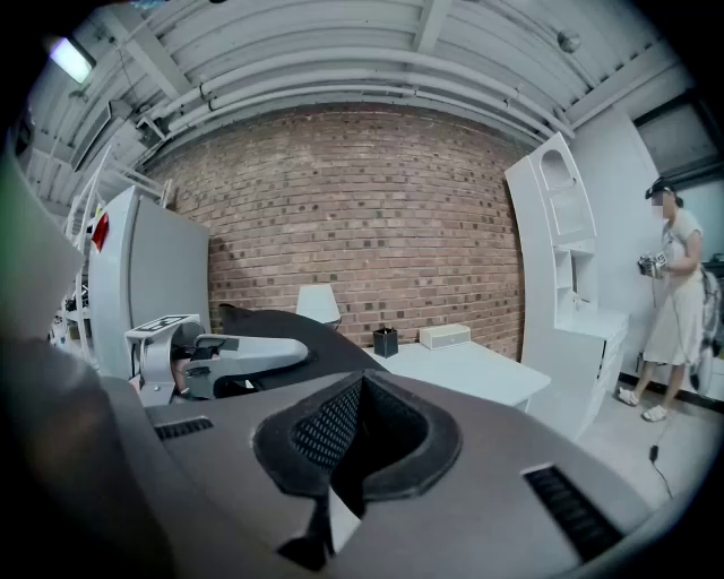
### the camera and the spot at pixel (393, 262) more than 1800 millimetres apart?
No

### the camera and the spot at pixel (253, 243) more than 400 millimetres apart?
Yes

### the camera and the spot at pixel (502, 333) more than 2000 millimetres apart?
No

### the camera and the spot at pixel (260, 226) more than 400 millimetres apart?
Yes

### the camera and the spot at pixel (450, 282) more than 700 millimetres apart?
Yes

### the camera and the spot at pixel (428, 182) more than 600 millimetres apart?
Yes

